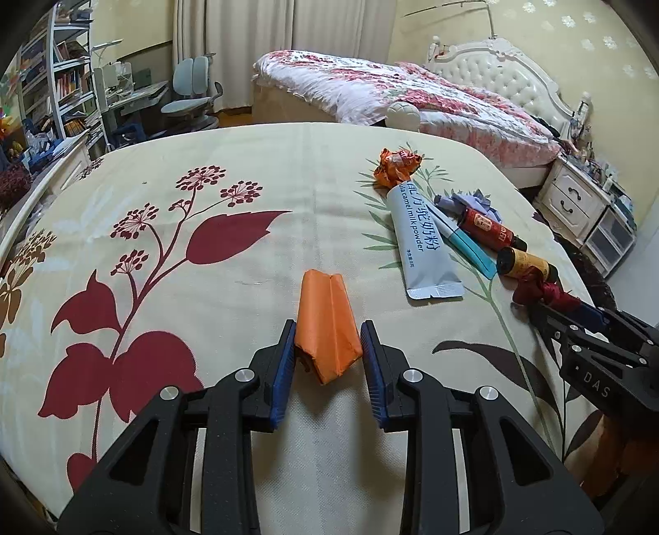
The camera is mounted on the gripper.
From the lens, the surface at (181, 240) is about 17.3 cm away.
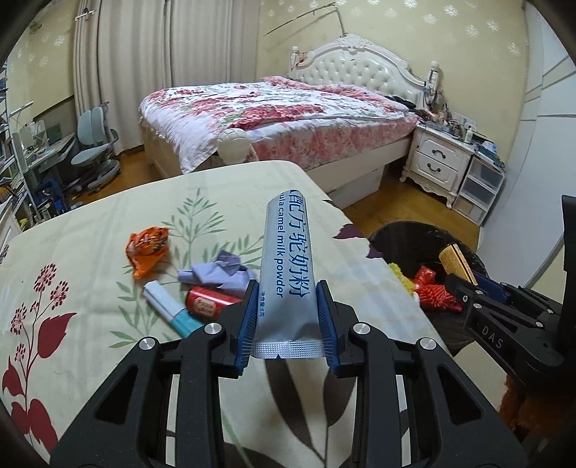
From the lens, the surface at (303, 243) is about 11.6 cm away.
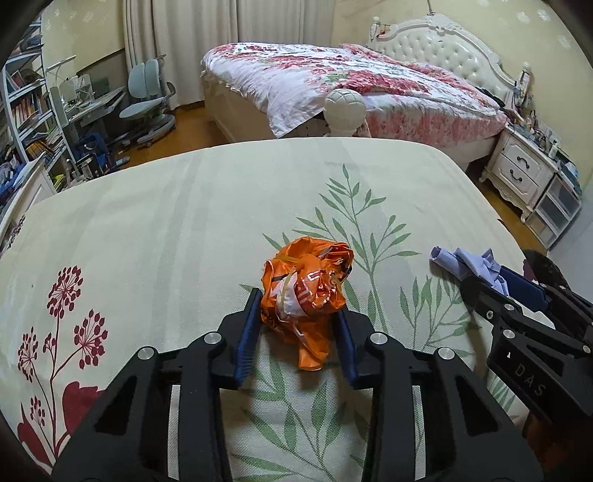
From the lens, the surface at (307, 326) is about 9.1 cm away.
